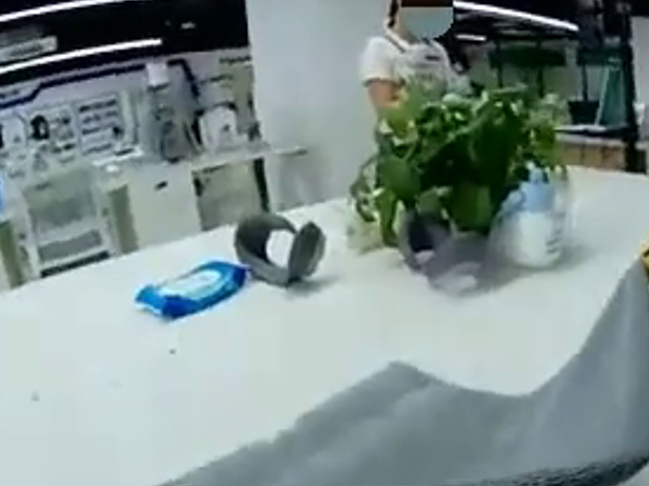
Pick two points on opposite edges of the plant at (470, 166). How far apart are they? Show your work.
Actual span: about 35.5 cm
Edge pixels: (366, 166), (560, 166)
Span in pixels = 560 - 366 = 194 px
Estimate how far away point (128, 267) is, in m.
1.010
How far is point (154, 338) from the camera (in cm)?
67.0
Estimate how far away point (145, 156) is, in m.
3.443
